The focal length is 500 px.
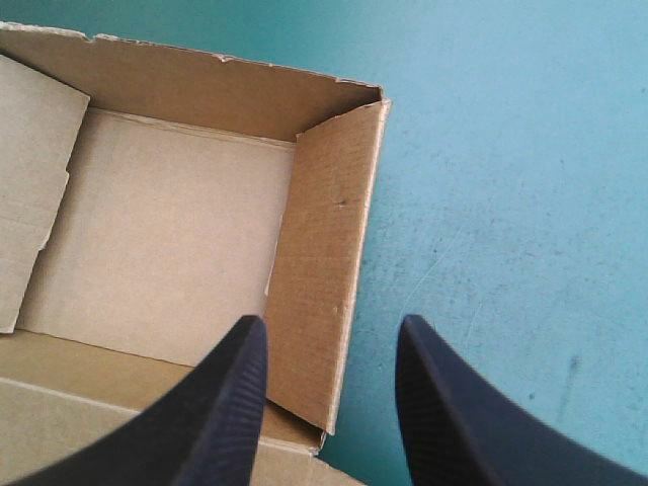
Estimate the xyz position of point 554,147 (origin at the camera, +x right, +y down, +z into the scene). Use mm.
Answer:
(175, -55, 381)

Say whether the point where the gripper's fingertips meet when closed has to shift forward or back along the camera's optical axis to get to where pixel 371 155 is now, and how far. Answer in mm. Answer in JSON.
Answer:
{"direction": "forward", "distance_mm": 139}

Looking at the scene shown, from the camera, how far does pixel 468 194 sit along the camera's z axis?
14.82 inches

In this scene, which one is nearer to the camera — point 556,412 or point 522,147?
point 556,412

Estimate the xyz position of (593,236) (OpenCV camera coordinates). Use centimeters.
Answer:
(19.5, 1.2, 36.4)

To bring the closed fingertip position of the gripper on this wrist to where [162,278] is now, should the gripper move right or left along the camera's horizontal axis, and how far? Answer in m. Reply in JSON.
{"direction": "left", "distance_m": 0.118}

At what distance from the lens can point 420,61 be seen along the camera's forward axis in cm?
40.3

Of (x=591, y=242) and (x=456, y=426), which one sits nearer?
(x=456, y=426)

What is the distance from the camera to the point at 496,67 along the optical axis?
39.8cm

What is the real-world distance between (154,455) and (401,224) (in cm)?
32.0

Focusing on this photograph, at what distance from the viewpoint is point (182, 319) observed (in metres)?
0.36

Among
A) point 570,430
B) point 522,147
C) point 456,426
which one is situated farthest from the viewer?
point 522,147

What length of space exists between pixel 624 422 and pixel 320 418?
0.744ft

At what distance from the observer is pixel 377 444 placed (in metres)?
0.34

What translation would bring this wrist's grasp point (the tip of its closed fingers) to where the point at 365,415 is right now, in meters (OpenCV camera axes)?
(0.027, 0.102, 0.222)

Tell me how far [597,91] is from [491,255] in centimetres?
15.5

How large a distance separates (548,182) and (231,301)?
0.25 meters

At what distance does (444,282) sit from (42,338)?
283mm

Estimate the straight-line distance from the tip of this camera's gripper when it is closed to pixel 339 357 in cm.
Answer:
12.1

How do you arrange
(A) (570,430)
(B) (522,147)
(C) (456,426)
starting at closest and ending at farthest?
(C) (456,426), (A) (570,430), (B) (522,147)

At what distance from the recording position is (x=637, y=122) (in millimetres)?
382

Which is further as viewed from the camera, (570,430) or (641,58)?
(641,58)

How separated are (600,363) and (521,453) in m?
0.33

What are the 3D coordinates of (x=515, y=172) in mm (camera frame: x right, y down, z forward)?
(145, -35, 378)

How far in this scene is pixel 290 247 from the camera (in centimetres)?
34.1

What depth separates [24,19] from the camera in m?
0.43

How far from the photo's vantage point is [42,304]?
36.3cm
